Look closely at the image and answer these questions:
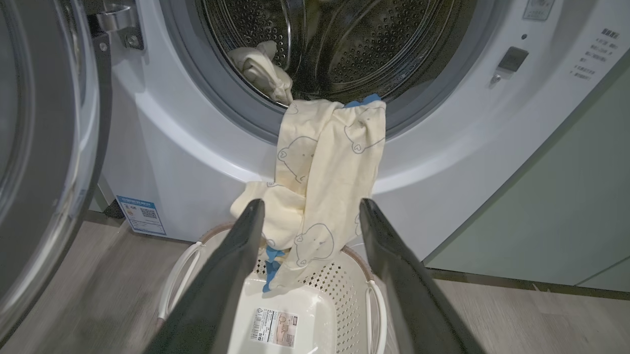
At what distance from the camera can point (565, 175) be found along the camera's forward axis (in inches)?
12.87

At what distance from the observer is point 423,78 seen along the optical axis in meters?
0.282

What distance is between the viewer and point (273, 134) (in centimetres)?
33.3

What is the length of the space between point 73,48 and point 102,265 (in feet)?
1.757

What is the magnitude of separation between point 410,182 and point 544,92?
0.577ft

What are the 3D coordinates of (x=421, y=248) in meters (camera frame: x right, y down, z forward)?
(0.202, 0.136, 0.477)

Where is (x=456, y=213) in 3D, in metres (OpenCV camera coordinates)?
(0.225, 0.058, 0.396)

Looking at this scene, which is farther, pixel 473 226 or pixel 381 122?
pixel 473 226

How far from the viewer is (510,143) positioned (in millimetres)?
297

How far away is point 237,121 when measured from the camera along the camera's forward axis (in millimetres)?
321

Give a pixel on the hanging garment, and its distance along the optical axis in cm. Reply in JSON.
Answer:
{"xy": [323, 170], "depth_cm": 32.5}

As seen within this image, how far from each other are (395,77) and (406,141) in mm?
85

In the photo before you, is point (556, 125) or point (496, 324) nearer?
point (556, 125)

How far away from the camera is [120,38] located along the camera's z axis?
23.8cm

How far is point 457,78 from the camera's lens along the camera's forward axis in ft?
0.863

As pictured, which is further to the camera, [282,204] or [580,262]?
[580,262]

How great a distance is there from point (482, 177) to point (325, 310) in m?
0.368

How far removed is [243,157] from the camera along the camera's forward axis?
359 mm
